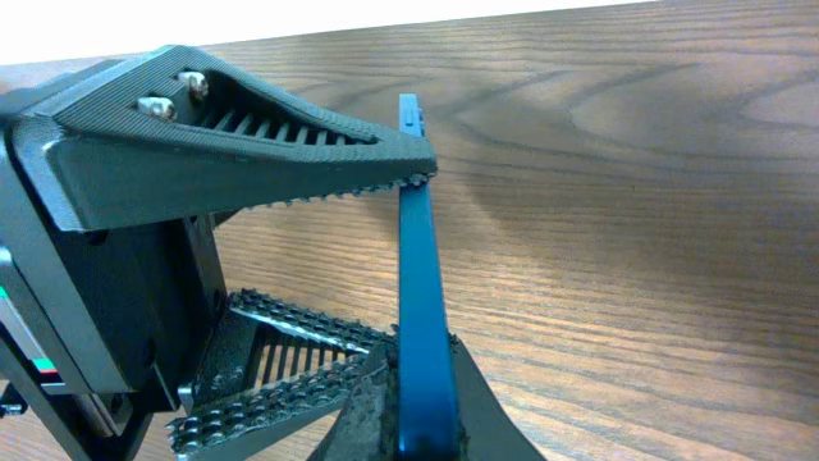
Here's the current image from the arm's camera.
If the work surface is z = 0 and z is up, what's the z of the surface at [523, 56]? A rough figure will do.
It's 0 mm up.
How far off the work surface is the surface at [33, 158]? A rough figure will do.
Its height is 250 mm.
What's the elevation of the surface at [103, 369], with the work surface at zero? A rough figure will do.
Its height is 213 mm.
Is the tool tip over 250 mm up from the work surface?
no
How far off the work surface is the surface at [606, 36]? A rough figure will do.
Its height is 0 mm.
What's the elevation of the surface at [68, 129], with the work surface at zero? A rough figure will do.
Its height is 250 mm.
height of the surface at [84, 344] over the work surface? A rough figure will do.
It's 220 mm up.
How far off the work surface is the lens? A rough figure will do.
The camera is at 290 mm.
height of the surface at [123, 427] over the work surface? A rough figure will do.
It's 183 mm up.
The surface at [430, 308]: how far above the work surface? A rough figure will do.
It's 206 mm up.
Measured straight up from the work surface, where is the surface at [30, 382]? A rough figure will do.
Its height is 216 mm.
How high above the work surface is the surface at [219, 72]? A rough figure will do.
It's 220 mm up.
